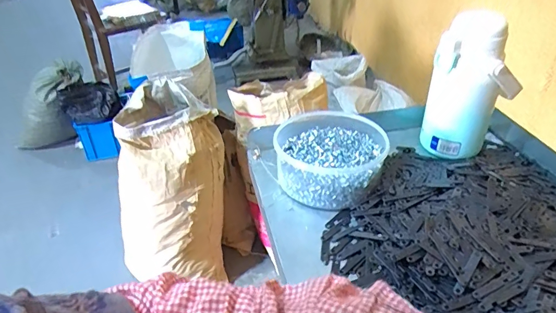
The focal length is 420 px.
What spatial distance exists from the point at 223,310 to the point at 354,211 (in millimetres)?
270

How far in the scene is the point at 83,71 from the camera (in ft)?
7.577

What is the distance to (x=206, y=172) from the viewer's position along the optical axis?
1272 mm

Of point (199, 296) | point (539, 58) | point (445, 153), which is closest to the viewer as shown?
point (199, 296)

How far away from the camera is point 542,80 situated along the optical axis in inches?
58.15

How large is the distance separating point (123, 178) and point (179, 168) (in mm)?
199

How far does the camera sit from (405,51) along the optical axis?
8.085 feet

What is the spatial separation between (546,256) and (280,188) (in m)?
0.317

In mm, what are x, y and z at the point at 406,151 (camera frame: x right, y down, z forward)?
(201, -9, 649)

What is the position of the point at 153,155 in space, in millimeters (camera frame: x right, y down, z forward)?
(-362, -2, 1208)

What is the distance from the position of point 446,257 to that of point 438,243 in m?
0.018

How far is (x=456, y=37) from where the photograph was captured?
53.6cm

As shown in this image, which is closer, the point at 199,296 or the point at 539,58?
the point at 199,296

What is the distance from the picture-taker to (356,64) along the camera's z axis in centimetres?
234.6

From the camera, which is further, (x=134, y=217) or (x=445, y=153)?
(x=134, y=217)

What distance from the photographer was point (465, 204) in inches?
19.26

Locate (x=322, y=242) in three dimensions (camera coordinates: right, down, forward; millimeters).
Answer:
(52, 100, 483)

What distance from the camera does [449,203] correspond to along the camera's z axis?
1.619ft

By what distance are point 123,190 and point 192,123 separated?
1.040ft

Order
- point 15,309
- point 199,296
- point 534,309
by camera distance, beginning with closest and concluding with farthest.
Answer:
point 15,309 → point 199,296 → point 534,309

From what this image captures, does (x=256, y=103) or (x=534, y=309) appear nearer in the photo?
(x=534, y=309)

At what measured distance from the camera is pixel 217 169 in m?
1.308

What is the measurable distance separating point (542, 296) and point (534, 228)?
92mm
